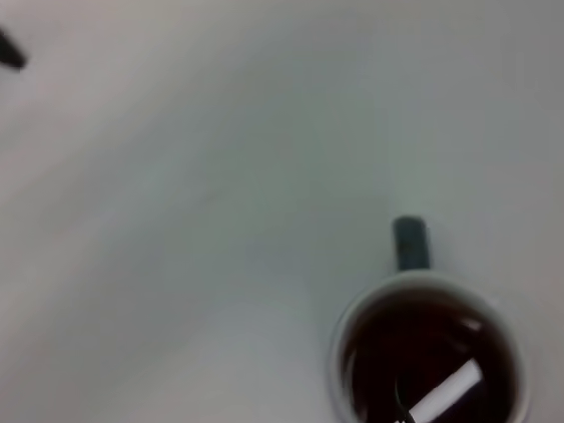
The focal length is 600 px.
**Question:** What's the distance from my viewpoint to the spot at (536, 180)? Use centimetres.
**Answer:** Around 34.7 cm

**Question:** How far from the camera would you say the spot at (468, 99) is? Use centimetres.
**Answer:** Around 37.3 cm

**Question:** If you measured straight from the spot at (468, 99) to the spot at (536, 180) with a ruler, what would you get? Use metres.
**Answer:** Around 0.066 m

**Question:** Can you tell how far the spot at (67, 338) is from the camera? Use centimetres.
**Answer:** Around 36.5 cm

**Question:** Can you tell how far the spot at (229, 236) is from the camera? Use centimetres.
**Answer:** Around 37.0 cm

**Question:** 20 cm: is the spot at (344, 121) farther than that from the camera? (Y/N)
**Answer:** Y

